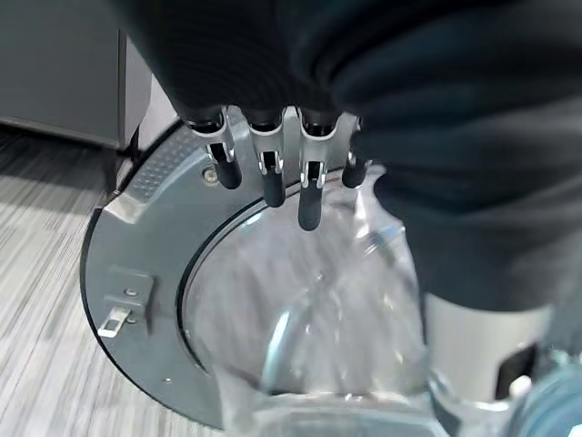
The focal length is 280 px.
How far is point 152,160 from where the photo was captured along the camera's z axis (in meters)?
0.219

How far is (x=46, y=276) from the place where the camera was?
2.011 ft

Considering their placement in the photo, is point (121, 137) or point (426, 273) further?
point (121, 137)

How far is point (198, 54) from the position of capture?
69 mm

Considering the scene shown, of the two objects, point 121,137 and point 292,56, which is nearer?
point 292,56

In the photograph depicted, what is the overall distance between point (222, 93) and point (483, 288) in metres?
0.083

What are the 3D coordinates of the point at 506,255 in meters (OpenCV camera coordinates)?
(0.044, 0.004, 0.060)

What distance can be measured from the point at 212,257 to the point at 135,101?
702 mm

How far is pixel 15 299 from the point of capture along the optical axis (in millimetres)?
553

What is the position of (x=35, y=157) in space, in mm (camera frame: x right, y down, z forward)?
(-770, -225, 844)

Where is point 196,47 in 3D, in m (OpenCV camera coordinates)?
(-0.023, -0.044, 0.067)

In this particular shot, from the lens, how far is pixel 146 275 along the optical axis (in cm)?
26.0

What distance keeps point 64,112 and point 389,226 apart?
29.98 inches

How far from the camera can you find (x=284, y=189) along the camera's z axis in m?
0.186

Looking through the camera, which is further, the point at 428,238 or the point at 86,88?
the point at 86,88

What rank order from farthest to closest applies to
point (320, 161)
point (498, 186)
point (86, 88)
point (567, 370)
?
point (86, 88) → point (567, 370) → point (320, 161) → point (498, 186)

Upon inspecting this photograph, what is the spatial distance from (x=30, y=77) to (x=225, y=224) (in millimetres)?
652

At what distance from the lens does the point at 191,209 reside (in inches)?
9.53

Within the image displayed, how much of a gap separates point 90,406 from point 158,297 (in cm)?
37.8

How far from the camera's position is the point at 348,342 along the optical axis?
0.294 metres

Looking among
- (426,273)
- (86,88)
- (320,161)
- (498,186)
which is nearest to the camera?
(498,186)

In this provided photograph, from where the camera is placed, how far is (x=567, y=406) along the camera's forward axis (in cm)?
24.7

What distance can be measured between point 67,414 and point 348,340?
1.612 ft
